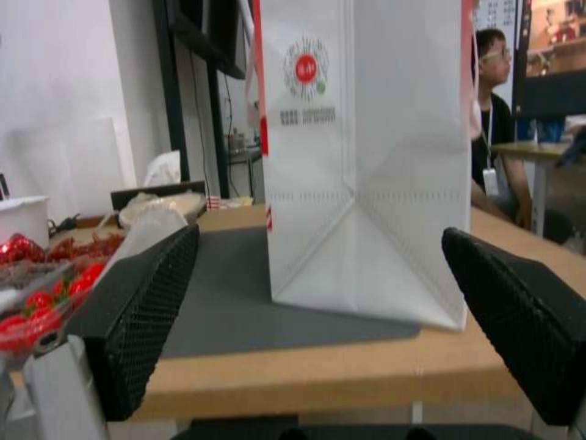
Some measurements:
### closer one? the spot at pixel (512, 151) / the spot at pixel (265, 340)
spot at pixel (265, 340)

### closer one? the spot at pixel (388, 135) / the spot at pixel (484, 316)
spot at pixel (484, 316)

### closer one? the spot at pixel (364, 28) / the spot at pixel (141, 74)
spot at pixel (364, 28)

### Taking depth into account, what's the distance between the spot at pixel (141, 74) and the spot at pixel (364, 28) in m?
0.89

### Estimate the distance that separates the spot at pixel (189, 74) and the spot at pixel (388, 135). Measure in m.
1.22

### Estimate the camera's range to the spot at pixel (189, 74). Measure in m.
1.27

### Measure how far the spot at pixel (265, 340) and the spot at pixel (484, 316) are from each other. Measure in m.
0.20

